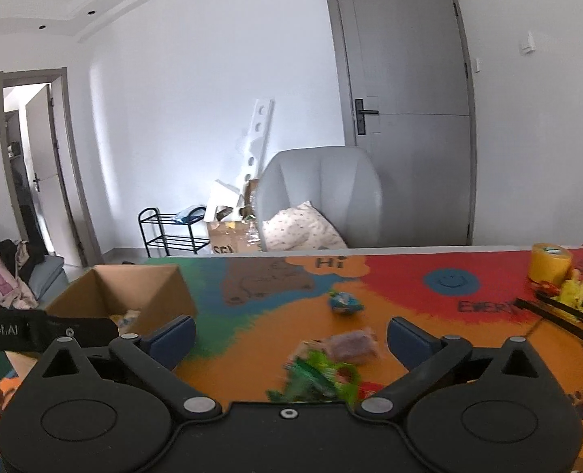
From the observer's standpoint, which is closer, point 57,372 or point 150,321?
point 57,372

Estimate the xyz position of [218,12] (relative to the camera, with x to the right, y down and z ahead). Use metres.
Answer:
(-0.530, -1.648, 1.721)

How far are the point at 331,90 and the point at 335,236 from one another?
118.1 cm

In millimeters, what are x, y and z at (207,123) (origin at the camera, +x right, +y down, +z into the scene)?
(-611, -834, 2055)

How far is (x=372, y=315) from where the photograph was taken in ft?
1.27

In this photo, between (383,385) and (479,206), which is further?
(479,206)

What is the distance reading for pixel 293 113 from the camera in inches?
74.45

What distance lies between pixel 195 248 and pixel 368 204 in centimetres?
142.6

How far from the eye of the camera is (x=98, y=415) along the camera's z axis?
44 mm

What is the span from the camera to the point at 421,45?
151.0cm

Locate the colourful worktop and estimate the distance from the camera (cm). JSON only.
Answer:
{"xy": [402, 302], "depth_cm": 40.5}

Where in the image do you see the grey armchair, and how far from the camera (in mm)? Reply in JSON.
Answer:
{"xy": [321, 189], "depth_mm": 1145}

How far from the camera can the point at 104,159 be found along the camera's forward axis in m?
2.42

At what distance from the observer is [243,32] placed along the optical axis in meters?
1.75

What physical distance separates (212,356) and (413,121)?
1.85 m

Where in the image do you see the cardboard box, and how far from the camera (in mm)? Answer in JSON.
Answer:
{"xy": [151, 298], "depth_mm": 289}

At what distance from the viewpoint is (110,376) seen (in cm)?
7.1

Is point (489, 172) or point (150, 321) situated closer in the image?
point (150, 321)

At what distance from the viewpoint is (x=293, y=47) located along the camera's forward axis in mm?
1727

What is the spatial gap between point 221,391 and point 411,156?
1.87 m
